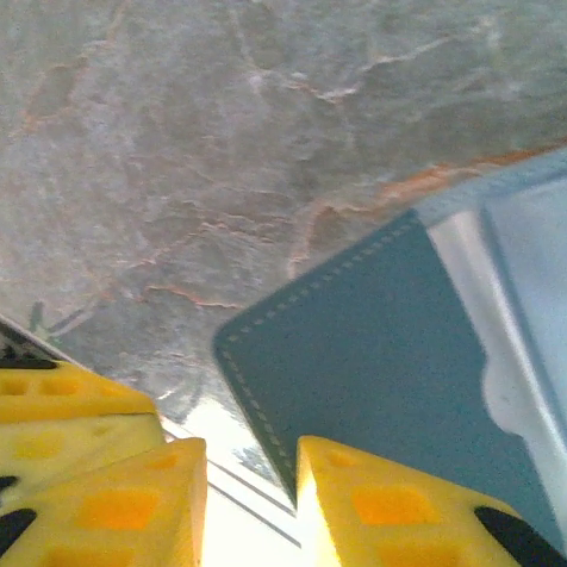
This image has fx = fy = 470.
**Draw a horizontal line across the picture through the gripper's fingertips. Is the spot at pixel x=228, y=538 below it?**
yes

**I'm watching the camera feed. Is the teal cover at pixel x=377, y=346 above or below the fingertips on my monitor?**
above

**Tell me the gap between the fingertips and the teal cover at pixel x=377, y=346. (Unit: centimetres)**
about 3.8 cm

